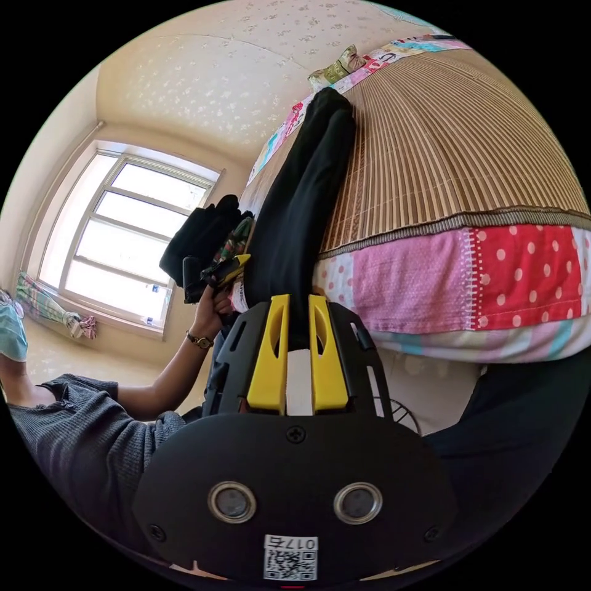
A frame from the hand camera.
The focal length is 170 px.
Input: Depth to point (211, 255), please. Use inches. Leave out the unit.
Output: 19.8
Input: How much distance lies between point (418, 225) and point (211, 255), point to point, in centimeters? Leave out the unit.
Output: 55.0
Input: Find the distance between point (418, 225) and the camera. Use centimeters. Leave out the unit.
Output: 10.0
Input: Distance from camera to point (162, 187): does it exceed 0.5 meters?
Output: yes
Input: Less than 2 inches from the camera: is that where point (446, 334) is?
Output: no
